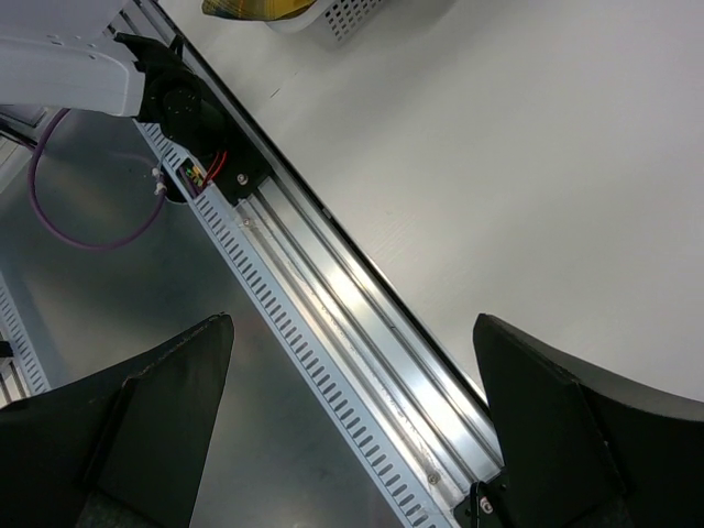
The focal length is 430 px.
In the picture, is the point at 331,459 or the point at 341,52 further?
the point at 341,52

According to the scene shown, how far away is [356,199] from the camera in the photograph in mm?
486

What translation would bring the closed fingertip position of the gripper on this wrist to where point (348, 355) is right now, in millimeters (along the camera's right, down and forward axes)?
(-7, 74, 314)

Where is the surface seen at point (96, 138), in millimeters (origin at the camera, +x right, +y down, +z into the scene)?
(-398, -200, 652)

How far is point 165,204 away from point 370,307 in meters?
0.328

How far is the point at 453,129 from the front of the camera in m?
0.460

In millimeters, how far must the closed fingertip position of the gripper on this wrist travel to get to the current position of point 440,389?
306

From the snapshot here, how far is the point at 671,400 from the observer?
7.7 cm

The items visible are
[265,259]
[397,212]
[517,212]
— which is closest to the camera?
[517,212]

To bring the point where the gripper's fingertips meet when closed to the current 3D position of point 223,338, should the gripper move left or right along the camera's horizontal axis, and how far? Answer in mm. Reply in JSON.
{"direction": "left", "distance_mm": 42}

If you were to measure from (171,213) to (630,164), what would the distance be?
1.764 ft

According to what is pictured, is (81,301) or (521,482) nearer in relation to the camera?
(521,482)

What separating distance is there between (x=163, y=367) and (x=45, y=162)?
0.769 m

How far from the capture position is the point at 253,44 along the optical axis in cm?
57.4

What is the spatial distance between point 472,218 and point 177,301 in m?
0.379

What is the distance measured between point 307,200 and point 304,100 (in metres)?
0.130

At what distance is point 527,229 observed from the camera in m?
0.419

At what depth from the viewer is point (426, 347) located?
17.19 inches

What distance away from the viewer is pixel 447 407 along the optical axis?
0.421 meters

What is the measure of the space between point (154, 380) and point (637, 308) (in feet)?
1.338

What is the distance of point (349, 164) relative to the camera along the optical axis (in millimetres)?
497

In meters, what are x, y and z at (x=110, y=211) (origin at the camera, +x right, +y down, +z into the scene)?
(-0.356, -0.083, 0.619)

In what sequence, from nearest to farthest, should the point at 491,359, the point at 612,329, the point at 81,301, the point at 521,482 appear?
the point at 521,482 → the point at 491,359 → the point at 612,329 → the point at 81,301

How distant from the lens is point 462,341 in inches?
16.73

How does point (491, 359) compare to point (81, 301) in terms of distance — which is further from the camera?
point (81, 301)

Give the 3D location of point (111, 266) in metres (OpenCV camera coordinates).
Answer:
(-0.345, -0.003, 0.603)

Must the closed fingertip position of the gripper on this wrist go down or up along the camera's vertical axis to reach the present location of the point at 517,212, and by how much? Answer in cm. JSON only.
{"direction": "up", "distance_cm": 7.5}
